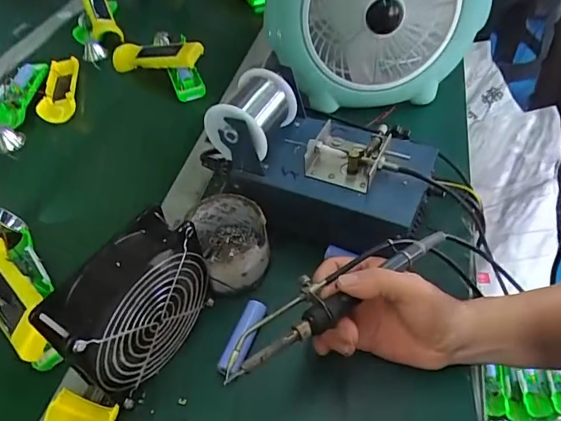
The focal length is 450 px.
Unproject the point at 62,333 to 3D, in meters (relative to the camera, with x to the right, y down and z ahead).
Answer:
(-0.138, 0.078, 0.284)

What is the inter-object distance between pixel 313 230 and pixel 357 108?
0.238m

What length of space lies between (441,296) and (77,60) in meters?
0.672

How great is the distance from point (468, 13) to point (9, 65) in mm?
696

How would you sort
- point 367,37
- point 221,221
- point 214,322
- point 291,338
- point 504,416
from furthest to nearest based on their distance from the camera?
point 504,416 → point 367,37 → point 221,221 → point 214,322 → point 291,338

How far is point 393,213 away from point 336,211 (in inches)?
2.01

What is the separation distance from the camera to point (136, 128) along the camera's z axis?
76.9 centimetres

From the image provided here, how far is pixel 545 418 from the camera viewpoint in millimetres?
909

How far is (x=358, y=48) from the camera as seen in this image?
1.851 feet

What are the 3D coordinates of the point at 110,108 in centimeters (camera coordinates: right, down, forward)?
(-28.9, -17.3, 76.0)

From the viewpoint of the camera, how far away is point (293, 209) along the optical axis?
43.4cm

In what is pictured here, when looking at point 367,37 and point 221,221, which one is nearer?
point 221,221

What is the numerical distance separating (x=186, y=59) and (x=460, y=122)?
43.2 centimetres

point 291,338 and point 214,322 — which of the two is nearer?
point 291,338

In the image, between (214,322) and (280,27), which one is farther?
(280,27)

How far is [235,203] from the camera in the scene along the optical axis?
17.37 inches

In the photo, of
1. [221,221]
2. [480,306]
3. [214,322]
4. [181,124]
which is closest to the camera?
[480,306]

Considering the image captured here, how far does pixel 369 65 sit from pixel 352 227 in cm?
31.4

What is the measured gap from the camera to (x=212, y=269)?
0.393m

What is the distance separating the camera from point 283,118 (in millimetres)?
450

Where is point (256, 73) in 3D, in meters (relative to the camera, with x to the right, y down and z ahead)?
(-0.023, -0.128, 0.421)

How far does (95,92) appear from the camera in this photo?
0.762 m

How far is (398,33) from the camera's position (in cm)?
56.6
